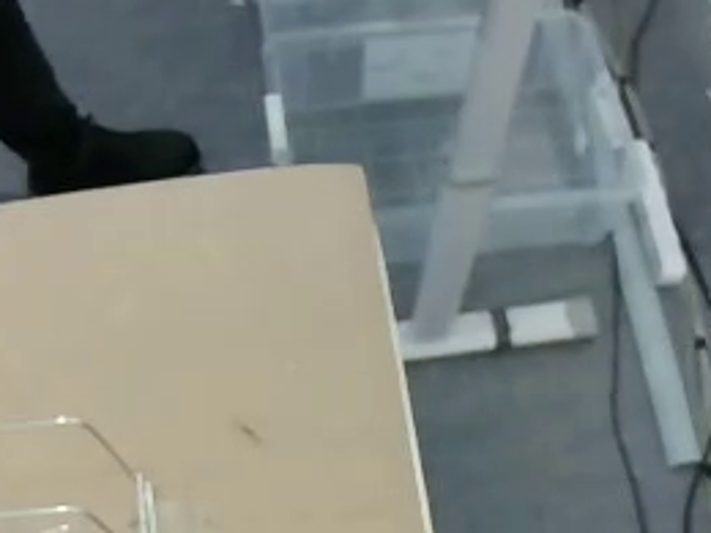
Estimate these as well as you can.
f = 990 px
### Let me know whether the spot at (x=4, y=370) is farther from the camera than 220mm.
Yes.

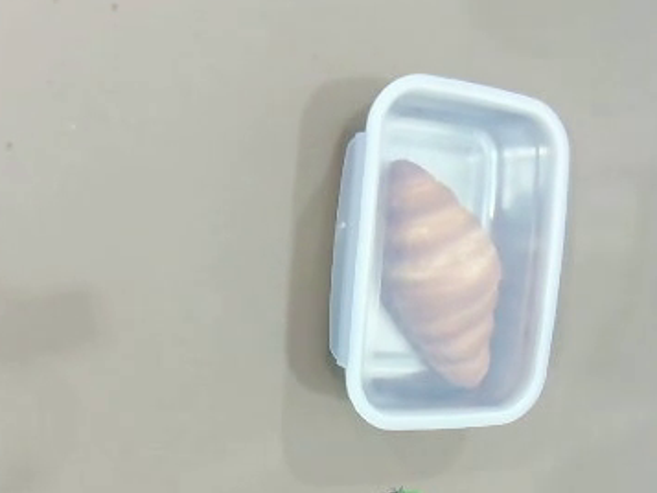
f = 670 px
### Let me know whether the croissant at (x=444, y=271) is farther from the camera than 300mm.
Yes.

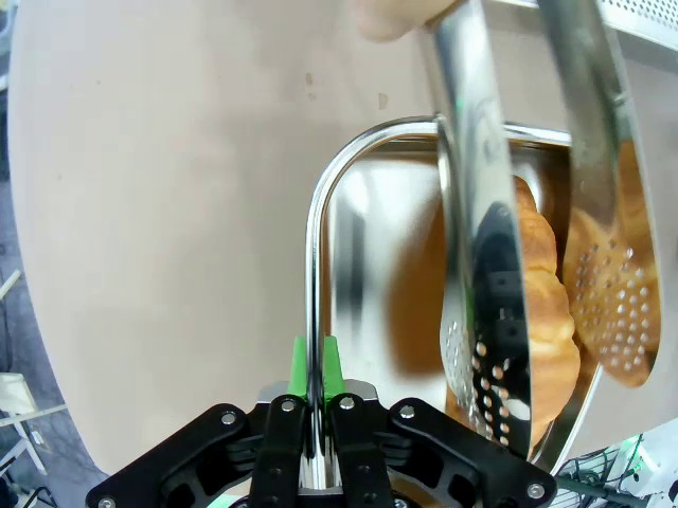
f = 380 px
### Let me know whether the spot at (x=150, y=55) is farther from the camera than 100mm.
Yes.

